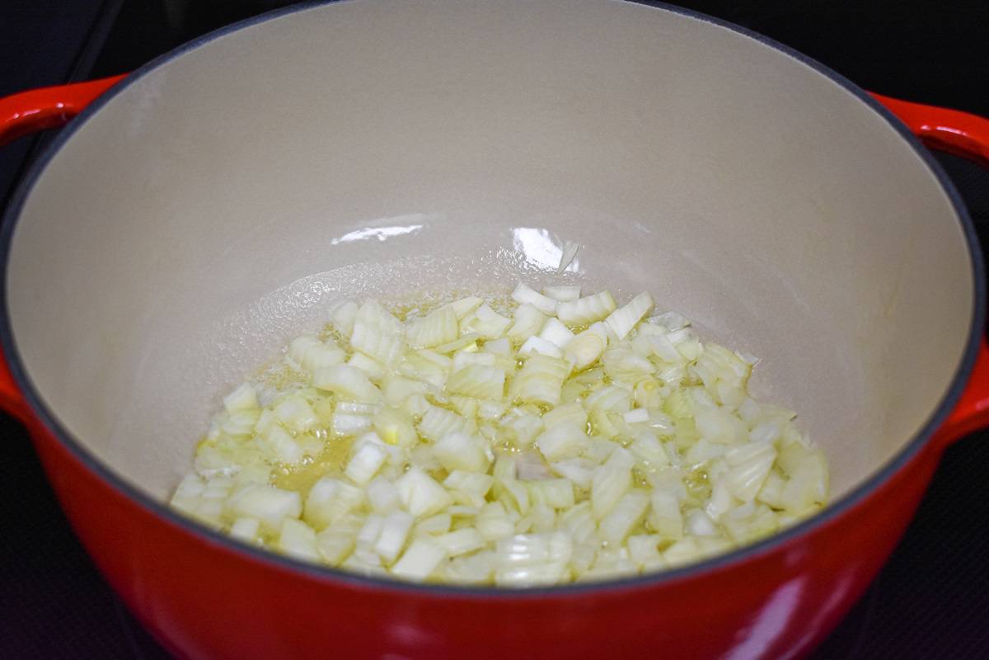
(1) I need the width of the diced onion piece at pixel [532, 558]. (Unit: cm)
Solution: 1.3 cm, roughly.
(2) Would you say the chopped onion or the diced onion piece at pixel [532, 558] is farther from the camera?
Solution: The chopped onion is further.
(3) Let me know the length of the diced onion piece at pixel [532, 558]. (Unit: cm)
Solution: 2.1 cm, roughly.
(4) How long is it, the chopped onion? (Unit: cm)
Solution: It measures roughly 18.3 cm.
